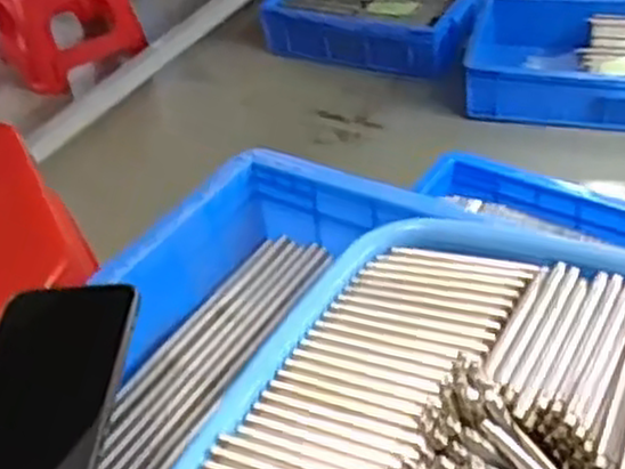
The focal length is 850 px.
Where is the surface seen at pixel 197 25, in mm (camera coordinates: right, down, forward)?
(-240, -438, 1785)

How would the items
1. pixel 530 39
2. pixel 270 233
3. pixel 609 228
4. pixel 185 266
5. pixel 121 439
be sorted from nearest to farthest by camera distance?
pixel 121 439
pixel 185 266
pixel 270 233
pixel 609 228
pixel 530 39

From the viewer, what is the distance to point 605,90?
4.502 feet

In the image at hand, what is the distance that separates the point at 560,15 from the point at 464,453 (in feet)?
4.526

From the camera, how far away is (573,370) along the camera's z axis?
415mm

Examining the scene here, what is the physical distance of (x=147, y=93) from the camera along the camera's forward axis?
170.8 cm

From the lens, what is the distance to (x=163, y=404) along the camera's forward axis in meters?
0.526

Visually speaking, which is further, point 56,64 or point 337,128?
point 56,64

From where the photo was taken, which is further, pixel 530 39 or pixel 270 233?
pixel 530 39

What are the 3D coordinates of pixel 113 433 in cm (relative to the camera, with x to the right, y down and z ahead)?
(-11.6, 11.5, 50.0)

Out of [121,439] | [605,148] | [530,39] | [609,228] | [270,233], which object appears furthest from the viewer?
[605,148]

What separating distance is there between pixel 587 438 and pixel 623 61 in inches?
47.09

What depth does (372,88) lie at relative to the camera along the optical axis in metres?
1.692

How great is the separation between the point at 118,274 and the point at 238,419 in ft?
0.466

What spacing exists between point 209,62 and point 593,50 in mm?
768

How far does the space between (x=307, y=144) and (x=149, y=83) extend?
440 millimetres

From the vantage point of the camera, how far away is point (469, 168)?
89.9 cm

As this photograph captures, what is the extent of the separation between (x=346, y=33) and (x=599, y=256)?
129.4 centimetres

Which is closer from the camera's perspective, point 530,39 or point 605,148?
point 530,39

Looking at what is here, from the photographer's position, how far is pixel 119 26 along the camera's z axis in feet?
5.949

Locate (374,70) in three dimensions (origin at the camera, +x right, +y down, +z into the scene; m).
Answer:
(0.123, -0.325, 1.671)

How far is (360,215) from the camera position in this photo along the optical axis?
562mm

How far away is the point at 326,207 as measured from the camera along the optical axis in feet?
1.879
